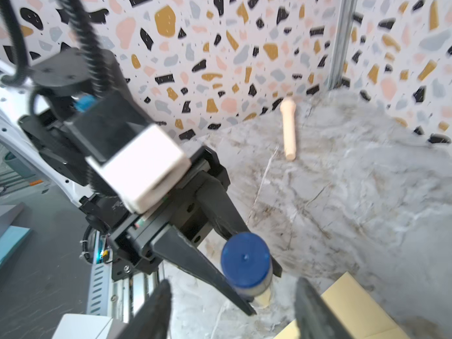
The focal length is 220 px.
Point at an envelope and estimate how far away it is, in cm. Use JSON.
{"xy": [372, 329], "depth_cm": 33.8}
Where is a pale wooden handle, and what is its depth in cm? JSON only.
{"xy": [287, 106], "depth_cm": 68.5}
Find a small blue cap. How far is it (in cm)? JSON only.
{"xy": [246, 258], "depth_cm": 12.2}
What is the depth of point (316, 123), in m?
0.678
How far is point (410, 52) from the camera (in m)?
0.565
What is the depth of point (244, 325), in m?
0.363
